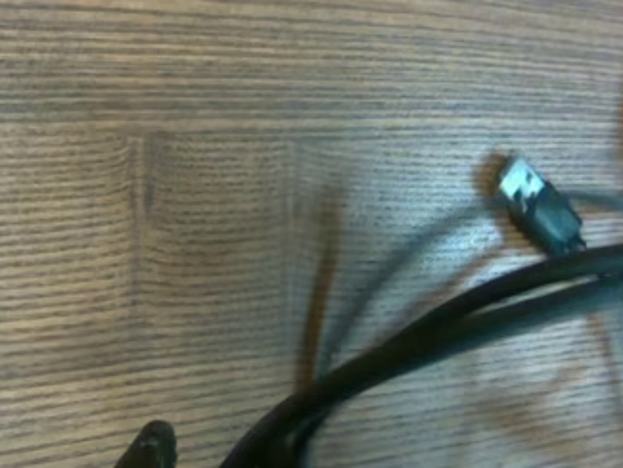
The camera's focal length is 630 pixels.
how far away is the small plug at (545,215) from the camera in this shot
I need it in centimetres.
~17.0 cm
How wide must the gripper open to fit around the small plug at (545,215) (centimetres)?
~1.5 cm
